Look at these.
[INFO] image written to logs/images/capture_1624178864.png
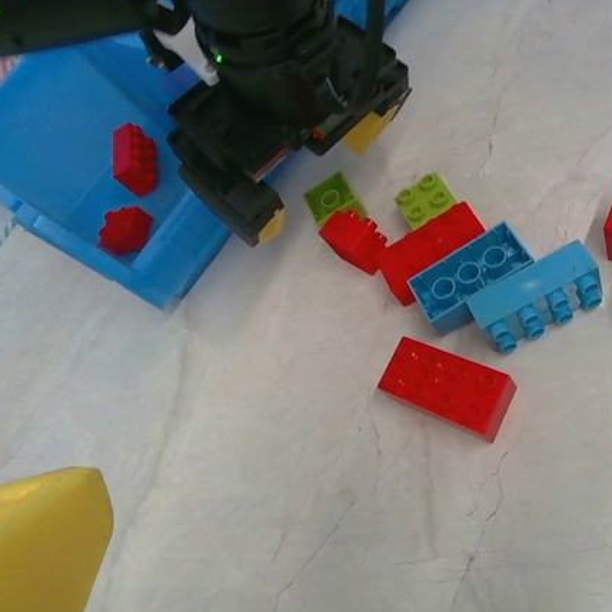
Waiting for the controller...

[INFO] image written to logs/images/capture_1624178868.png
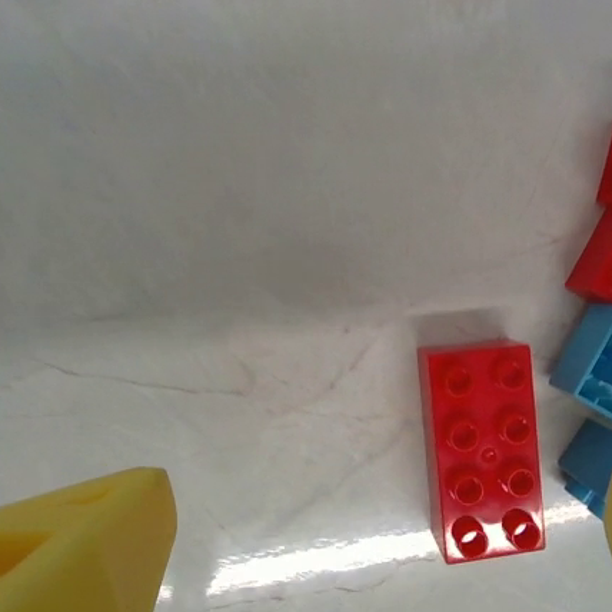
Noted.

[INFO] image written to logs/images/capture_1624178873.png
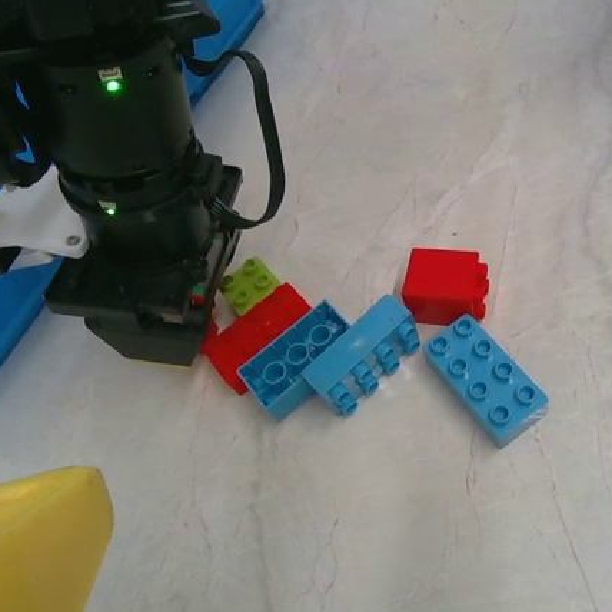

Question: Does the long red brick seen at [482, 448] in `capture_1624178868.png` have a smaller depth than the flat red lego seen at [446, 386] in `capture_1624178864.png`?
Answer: Yes

